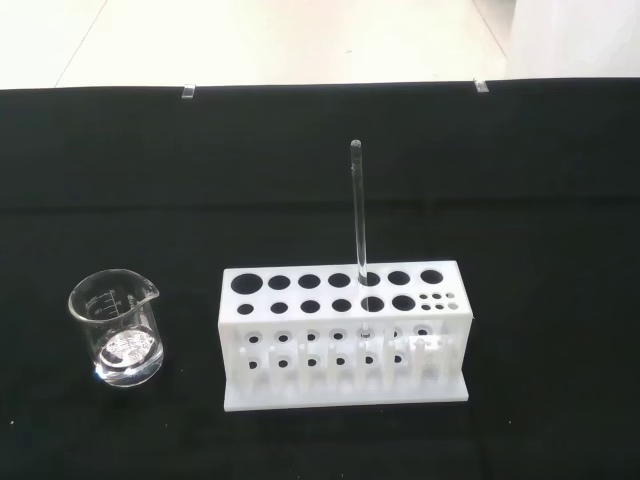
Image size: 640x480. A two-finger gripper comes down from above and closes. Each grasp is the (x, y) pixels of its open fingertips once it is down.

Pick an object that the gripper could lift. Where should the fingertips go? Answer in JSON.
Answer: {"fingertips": [[69, 333], [167, 300]]}

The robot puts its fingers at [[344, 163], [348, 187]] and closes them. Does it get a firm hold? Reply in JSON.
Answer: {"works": true}

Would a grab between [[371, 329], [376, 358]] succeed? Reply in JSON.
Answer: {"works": false, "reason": "finger_hits_object"}

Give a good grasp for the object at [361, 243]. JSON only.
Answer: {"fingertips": [[344, 164], [346, 185]]}

